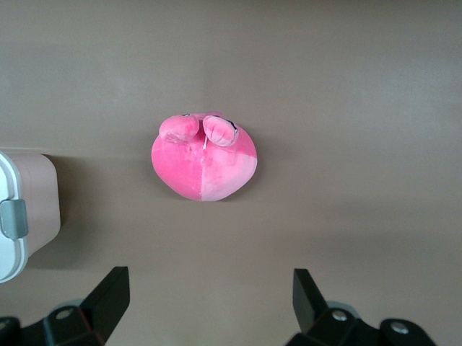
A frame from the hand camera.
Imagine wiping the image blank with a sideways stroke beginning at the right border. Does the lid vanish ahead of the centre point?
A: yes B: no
B
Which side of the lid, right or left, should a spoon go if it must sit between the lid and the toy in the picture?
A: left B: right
B
